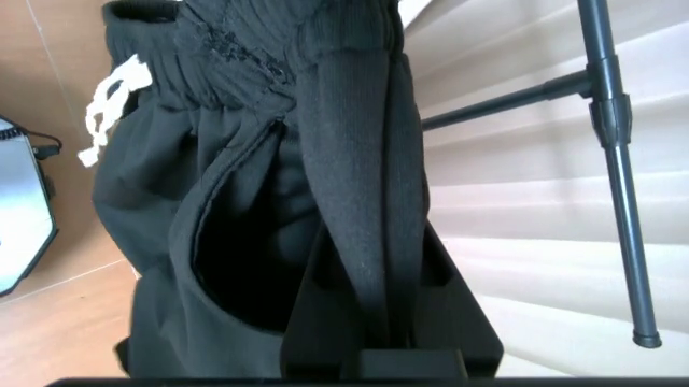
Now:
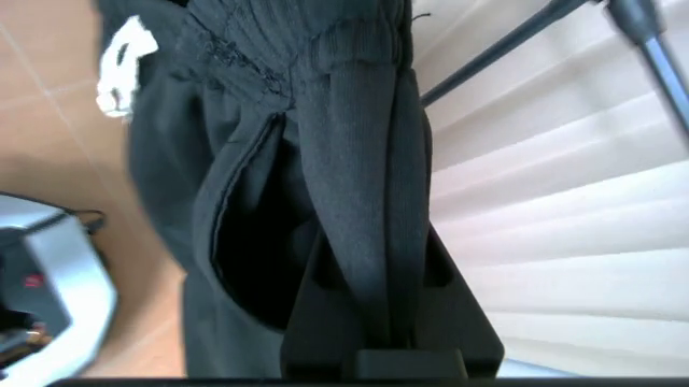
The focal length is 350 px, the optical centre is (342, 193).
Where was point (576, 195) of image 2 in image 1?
[521, 245]
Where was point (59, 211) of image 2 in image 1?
[11, 127]
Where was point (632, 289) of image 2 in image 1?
[543, 339]
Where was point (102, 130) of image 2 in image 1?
[78, 51]
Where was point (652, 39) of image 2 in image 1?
[617, 147]
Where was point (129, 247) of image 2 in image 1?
[79, 181]
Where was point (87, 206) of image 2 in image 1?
[44, 130]
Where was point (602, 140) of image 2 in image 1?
[557, 204]
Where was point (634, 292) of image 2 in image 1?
[544, 342]
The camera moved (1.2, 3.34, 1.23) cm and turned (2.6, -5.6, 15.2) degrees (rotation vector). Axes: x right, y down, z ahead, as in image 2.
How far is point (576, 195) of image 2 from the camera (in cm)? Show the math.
Match in image 1: (521, 245)
Lens distortion: small
With the camera's turn undone = (521, 245) rotated by (-2.6, 5.6, -15.2) degrees = (577, 208)
Disparity in y = 208 - 195 = 13 px
Pixels from centre = 208 - 193 = 15 px
Depth = (focal length × move down - pixels from centre × move ahead) / disparity = (350 × 3.34 - 15 × 1.23) / 13 = (1169 - 18.45) / 13 = 1150.55 / 13 = 88.5 cm
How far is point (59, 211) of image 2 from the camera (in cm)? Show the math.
Match in image 1: (11, 127)
Lens distortion: small
With the camera's turn undone = (11, 127) rotated by (-2.6, 5.6, -15.2) degrees = (68, 225)
Disparity in y = 225 - 211 = 14 px
Pixels from centre = 225 - 193 = 32 px
Depth = (focal length × move down - pixels from centre × move ahead) / disparity = (350 × 3.34 - 32 × 1.23) / 14 = (1169 - 39.36) / 14 = 1129.64 / 14 = 80.7 cm
